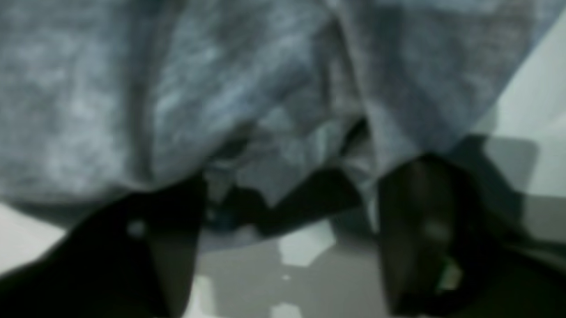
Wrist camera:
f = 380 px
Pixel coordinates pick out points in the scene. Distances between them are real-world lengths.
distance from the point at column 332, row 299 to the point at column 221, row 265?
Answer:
1.8 inches.
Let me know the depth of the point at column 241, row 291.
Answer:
5.9 inches.
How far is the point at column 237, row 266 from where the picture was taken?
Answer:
5.8 inches.
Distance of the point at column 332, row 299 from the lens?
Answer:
5.5 inches.
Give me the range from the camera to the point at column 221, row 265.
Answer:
5.9 inches.
